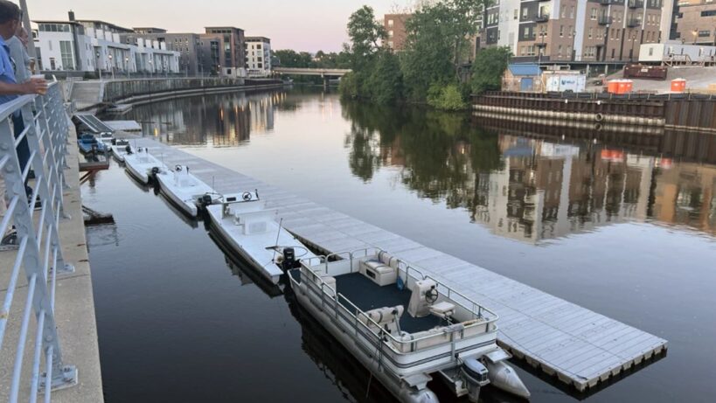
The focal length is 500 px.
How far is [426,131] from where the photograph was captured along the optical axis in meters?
74.3

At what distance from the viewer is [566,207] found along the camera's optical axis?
3434cm

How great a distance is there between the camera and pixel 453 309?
14.3 metres

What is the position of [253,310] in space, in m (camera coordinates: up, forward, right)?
(-4.09, 18.84, -3.92)

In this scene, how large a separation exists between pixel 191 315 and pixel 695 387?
1616cm

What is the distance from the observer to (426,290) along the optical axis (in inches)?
595

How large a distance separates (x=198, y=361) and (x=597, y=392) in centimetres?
1166

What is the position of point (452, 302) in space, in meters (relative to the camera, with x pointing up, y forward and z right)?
(-3.01, 14.97, 2.81)

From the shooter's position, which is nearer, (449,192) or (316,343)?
(316,343)

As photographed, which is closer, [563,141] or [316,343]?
[316,343]

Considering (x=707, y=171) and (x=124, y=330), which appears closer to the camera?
(x=124, y=330)

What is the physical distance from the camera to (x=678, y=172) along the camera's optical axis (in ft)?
148

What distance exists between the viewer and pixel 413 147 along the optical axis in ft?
199

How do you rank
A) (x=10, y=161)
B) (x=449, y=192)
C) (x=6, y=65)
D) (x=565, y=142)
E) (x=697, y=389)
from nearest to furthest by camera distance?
1. (x=10, y=161)
2. (x=6, y=65)
3. (x=697, y=389)
4. (x=449, y=192)
5. (x=565, y=142)

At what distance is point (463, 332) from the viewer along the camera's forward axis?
43.7ft

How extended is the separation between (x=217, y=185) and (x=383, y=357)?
25034 mm

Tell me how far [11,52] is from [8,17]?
0.68 metres

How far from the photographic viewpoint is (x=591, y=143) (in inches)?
2445

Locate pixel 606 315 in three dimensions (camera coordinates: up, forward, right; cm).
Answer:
(-418, 1852, 913)

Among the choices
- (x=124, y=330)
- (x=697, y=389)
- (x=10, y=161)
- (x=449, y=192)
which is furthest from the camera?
(x=449, y=192)

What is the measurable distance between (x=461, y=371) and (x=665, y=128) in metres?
72.5

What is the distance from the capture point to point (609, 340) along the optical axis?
615 inches

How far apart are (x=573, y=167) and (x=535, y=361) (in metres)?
37.8
